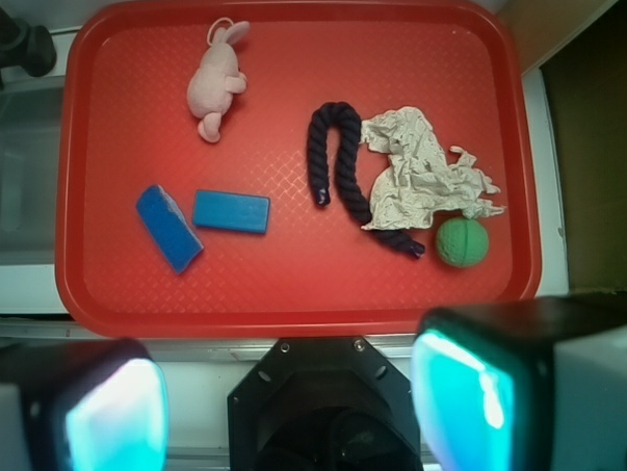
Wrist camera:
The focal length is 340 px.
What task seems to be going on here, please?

Picking up assorted objects

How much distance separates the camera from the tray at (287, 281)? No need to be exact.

0.29 m

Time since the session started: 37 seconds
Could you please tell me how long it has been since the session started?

It has been 37 seconds since the session started.

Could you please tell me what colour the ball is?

The ball is green.

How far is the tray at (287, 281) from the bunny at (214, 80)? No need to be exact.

0.18 m

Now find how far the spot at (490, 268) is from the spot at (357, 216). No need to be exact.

0.13 m

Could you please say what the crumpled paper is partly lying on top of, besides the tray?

The dark rope

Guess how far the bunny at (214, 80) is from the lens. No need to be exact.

0.27 m

